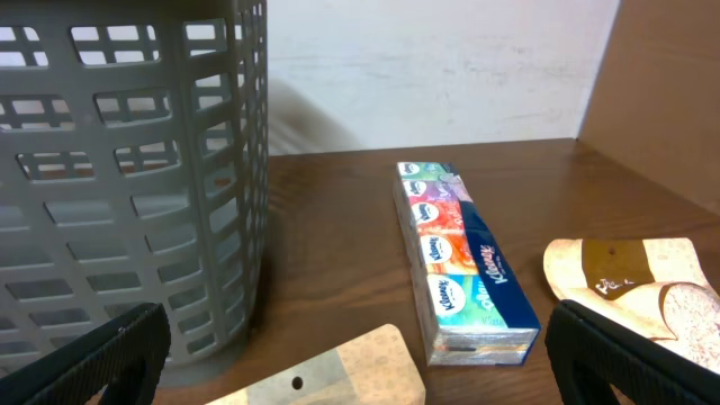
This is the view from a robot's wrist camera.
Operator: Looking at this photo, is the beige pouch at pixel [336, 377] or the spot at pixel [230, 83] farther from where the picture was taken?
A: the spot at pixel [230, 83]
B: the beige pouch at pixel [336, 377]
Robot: B
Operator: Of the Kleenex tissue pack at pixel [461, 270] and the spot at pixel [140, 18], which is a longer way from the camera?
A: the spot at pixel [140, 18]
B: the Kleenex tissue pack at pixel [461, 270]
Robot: B
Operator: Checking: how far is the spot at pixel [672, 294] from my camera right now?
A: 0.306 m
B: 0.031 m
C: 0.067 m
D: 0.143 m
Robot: A
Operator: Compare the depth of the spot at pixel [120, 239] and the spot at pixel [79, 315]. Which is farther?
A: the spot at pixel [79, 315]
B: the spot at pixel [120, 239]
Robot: A
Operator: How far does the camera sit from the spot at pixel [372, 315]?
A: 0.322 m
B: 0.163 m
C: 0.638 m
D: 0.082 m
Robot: A
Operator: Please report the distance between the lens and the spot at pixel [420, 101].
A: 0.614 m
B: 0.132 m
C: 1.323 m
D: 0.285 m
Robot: A
